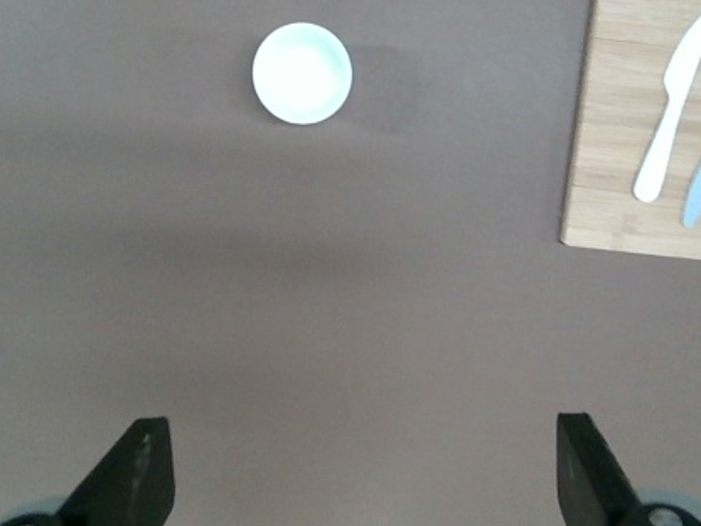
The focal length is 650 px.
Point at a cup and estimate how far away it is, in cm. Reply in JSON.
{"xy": [302, 73], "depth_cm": 52.6}
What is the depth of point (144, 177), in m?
0.591
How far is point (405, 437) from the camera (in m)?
0.629
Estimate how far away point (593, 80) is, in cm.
57.6
